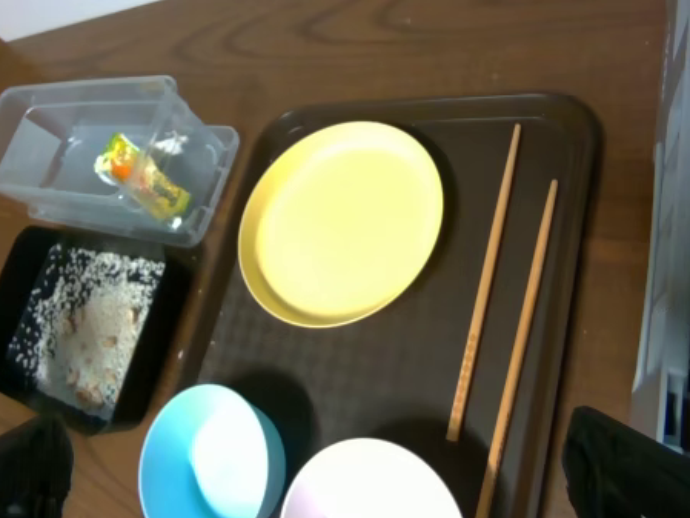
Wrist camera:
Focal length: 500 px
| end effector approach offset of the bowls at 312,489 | 7 in |
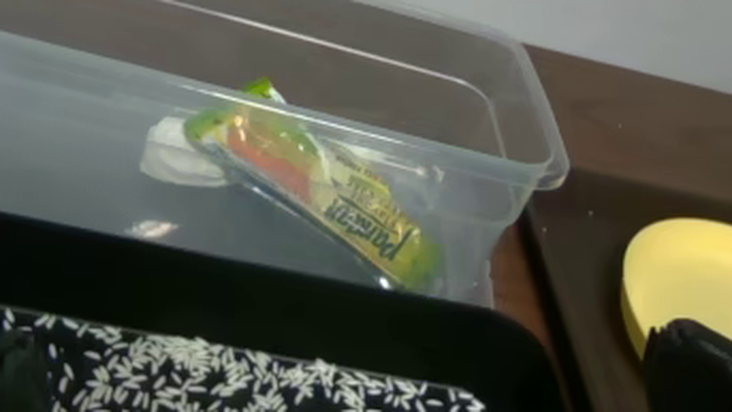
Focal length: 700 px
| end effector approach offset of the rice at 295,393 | 5 in |
